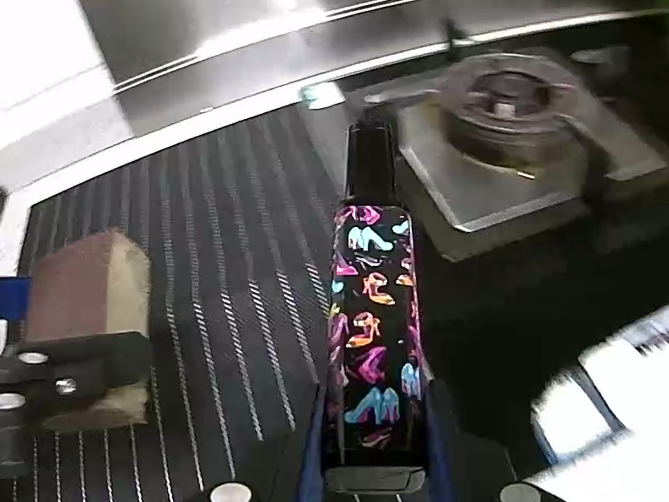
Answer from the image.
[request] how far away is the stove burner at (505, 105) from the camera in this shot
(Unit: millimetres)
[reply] around 374 mm
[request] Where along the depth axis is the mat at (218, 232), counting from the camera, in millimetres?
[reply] around 386 mm
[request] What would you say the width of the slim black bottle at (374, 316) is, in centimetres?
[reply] around 2.2 cm
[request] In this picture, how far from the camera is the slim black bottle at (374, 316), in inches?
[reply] around 4.9 in
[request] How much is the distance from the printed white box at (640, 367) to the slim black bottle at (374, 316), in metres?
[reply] around 0.213 m
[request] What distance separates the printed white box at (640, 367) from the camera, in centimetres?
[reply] around 26.5 cm
